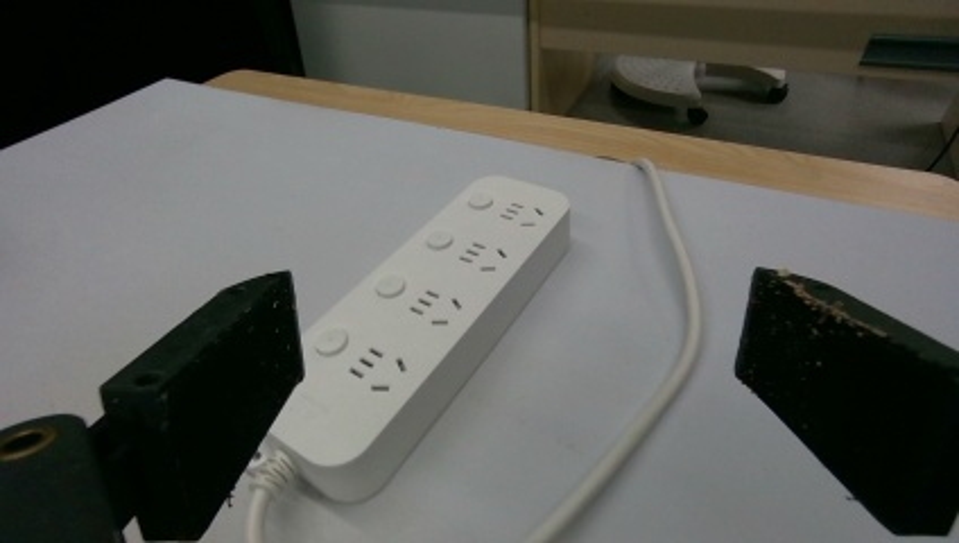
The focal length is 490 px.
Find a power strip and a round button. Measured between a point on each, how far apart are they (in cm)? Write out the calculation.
Power strip: pixel (396, 345), depth ≈ 22.5 cm
Round button: pixel (333, 338), depth ≈ 23.0 cm
Gap across the image ≈ 3.0 cm
Depth gap = 23.0 − 22.5 = 0.5 cm
Distance = √(gap across the image² + depth gap²) = √(3.0² + 0.5²) = 3.0 cm
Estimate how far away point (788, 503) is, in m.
0.188
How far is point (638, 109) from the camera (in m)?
1.906
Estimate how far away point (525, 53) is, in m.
1.412
